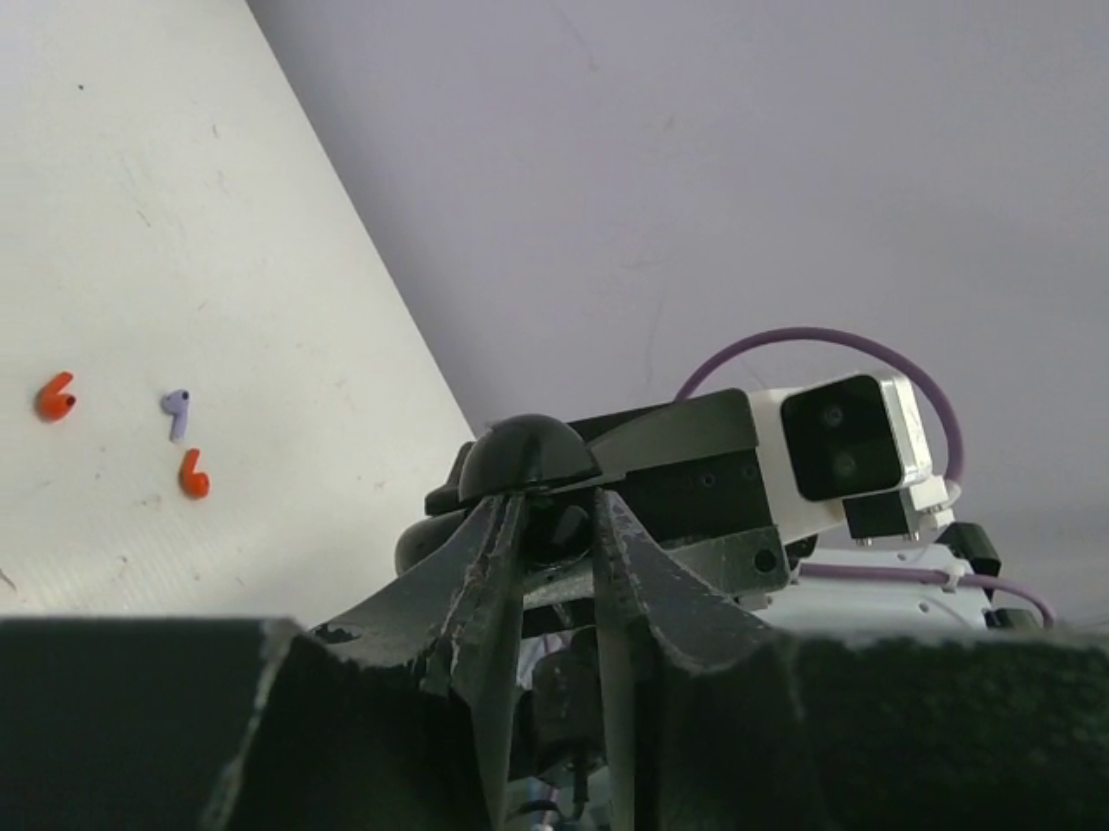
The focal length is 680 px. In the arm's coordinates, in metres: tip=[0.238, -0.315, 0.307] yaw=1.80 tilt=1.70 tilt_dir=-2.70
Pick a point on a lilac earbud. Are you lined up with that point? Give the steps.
Lilac earbud: at (175, 405)
Where the gripper would land if it went straight down: (544, 509)
Offset right in the image ≈ -0.011 m
Offset up in the image ≈ 0.231 m
Image right, in the arm's axes = (cos(yaw), sin(yaw)) = (cos(1.80), sin(1.80)) = (-0.227, 0.974)
Image up, in the arm's axes = (-sin(yaw), cos(yaw)) = (-0.974, -0.227)
Move = offset right × image right + offset up × image up = -0.011 × (-0.227, 0.974) + 0.231 × (-0.974, -0.227) = (-0.222, -0.063) m
New position = tip + move = (0.238, -0.315) + (-0.222, -0.063) = (0.016, -0.378) m
Length of the move = √((-0.222)² + (-0.063)²) = 0.231 m
Lined up (within 0.02 m)? 0.231 ≥ 0.02, so no
